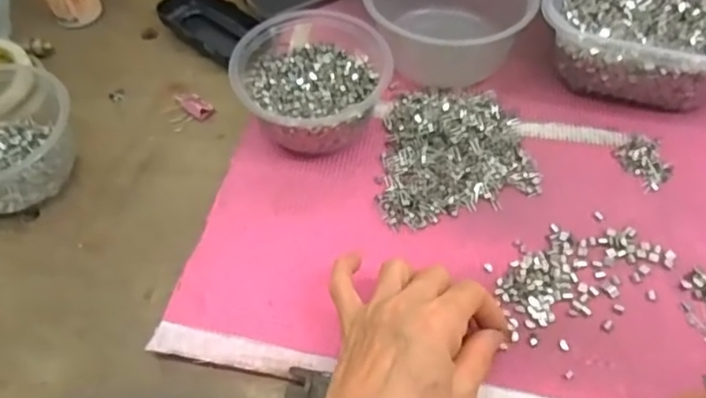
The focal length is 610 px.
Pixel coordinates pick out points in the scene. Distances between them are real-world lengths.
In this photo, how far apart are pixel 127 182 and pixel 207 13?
0.187 meters

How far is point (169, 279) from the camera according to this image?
16.99 inches

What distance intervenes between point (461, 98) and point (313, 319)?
0.701ft

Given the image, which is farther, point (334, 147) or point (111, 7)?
point (111, 7)

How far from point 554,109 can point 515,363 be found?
225mm

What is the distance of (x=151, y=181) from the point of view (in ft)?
1.571

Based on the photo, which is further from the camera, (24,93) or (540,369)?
(24,93)

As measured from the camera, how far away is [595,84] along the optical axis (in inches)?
19.01

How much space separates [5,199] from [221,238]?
0.161 m

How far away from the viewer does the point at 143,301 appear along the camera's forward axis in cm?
42.0

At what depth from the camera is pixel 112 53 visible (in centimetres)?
56.3

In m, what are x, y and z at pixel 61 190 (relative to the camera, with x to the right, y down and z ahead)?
(-0.219, -0.006, 0.467)

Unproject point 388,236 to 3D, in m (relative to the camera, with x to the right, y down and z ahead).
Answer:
(0.025, 0.026, 0.429)

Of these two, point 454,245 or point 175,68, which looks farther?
point 175,68

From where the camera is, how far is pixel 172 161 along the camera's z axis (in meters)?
0.488

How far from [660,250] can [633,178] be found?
0.211ft

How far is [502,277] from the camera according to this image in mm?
407

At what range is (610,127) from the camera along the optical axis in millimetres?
485

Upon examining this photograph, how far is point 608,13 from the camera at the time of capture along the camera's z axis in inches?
20.74

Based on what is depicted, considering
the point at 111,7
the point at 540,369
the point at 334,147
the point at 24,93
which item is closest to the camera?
the point at 540,369

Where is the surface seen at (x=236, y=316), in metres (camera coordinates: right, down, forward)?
(-0.076, 0.076, 0.398)

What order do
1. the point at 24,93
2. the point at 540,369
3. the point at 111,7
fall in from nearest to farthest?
the point at 540,369 → the point at 24,93 → the point at 111,7

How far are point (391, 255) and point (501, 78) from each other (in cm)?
18.6
